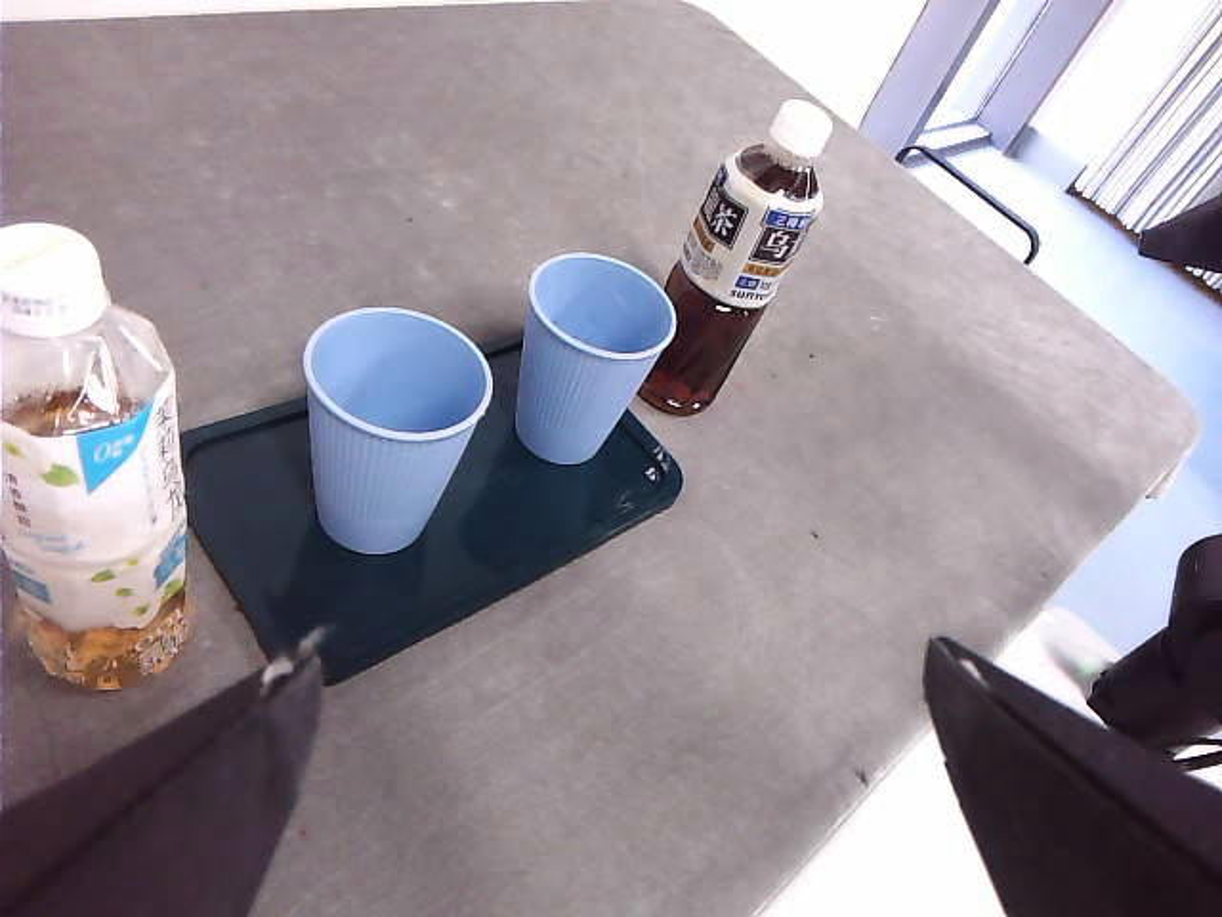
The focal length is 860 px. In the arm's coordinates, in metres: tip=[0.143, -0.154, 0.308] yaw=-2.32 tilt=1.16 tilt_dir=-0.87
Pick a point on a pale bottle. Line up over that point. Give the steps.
Pale bottle: pixel (86, 461)
Going straight down, the gripper lands: below the picture
Error right in the picture ≈ -0.135 m
Error up in the picture ≈ 0.119 m
Picture right, in the arm's axes = (cos(yaw), sin(yaw)) = (cos(-2.32), sin(-2.32)) = (-0.681, -0.732)
Picture up, in the arm's axes = (-sin(yaw), cos(yaw)) = (0.732, -0.681)
Move = error right × picture right + error up × picture up = -0.135 × (-0.681, -0.732) + 0.119 × (0.732, -0.681) = (0.179, 0.018) m
Target = tip + move = (0.143, -0.154) + (0.179, 0.018) = (0.322, -0.136) m
Distance to move = √(0.179² + 0.018²) = 0.180 m
Lined up before the move (within 0.02 m)? 0.180 ≥ 0.02, so no
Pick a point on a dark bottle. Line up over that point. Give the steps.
Dark bottle: pixel (745, 258)
Going straight down, the gripper lands: below the picture
Error right in the picture ≈ 0.111 m
Error up in the picture ≈ 0.374 m
Picture right, in the arm's axes = (cos(yaw), sin(yaw)) = (cos(-2.32), sin(-2.32)) = (-0.681, -0.732)
Picture up, in the arm's axes = (-sin(yaw), cos(yaw)) = (0.732, -0.681)
Move = error right × picture right + error up × picture up = 0.111 × (-0.681, -0.732) + 0.374 × (0.732, -0.681) = (0.198, -0.336) m
Target = tip + move = (0.143, -0.154) + (0.198, -0.336) = (0.341, -0.490) m
Distance to move = √(0.198² + (-0.336)²) = 0.390 m
Lined up before the move (within 0.02 m)? 0.390 ≥ 0.02, so no
